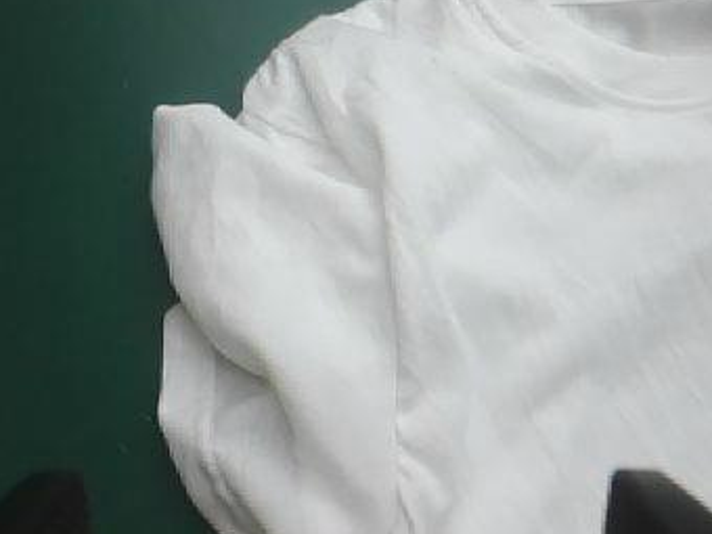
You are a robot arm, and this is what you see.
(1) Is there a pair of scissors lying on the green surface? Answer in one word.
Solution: No
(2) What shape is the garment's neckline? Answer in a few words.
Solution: Rounded, like a curve
(3) How far does the camera sit from the spot at pixel (602, 19)?
Solution: 41.1 centimetres
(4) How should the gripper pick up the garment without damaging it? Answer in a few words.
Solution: Pinch the fabric gently, without yanking
(5) what depth is the spot at pixel (19, 310) at
Solution: 37.8 centimetres
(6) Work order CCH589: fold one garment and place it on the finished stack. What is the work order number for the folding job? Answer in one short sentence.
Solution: The work order number is CCH589.
